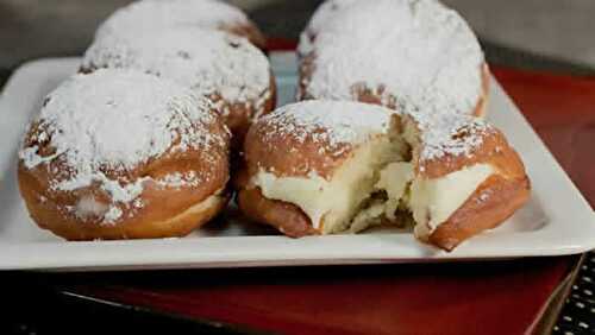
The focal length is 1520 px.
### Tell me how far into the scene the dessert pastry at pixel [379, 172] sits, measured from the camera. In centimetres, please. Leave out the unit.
58.4

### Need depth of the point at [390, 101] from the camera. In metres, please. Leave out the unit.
0.636

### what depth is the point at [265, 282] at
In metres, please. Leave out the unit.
0.552

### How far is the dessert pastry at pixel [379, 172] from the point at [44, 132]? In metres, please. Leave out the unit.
0.128

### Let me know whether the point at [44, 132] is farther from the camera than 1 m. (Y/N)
N

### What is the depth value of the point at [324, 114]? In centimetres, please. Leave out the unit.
58.0

